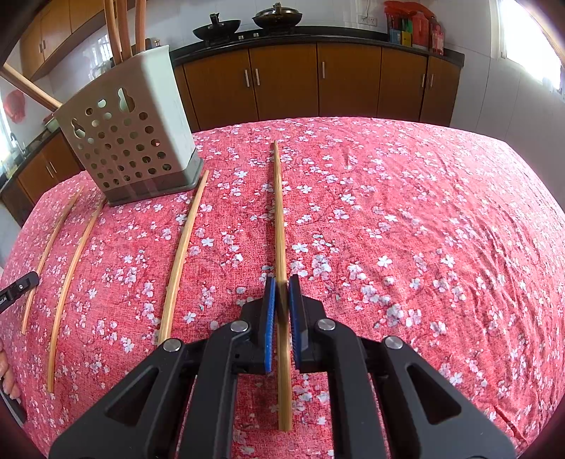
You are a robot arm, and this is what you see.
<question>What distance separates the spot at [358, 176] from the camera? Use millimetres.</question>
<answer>197 mm.</answer>
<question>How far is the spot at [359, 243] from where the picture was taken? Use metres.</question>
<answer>0.146 m.</answer>
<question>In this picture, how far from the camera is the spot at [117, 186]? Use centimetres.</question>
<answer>18.9 cm.</answer>
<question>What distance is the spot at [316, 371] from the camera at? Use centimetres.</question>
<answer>6.7 cm.</answer>
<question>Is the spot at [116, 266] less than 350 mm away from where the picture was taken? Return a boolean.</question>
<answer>True</answer>
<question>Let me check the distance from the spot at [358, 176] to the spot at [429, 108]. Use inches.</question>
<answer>64.8 in.</answer>
